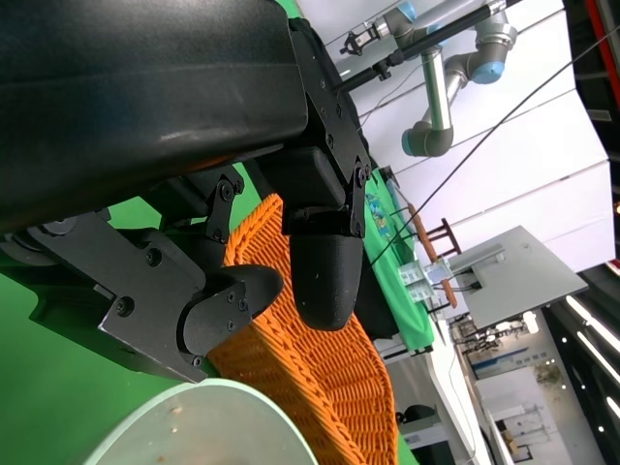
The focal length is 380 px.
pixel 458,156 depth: 6 feet
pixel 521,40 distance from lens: 5 feet
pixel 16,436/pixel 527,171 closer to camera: pixel 16,436
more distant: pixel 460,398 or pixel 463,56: pixel 463,56
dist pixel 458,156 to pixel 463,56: 2 feet
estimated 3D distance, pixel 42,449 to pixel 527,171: 7 feet
